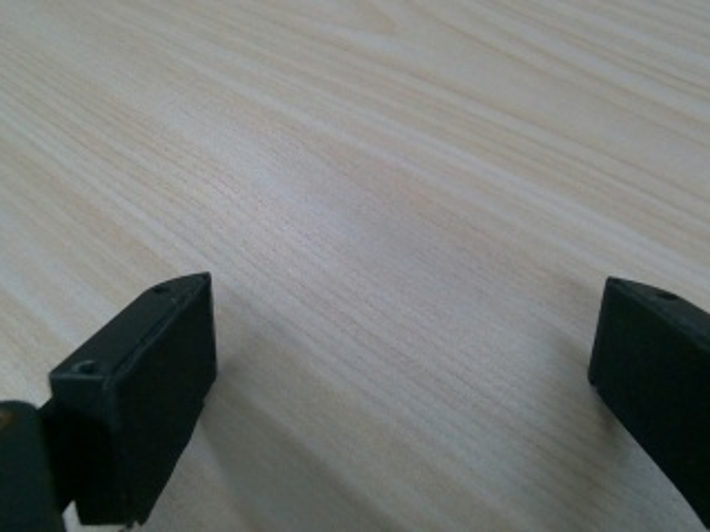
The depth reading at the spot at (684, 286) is 12 centimeters.
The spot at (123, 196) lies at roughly 13 centimeters from the camera.
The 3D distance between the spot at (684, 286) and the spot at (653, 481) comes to 5 centimeters.
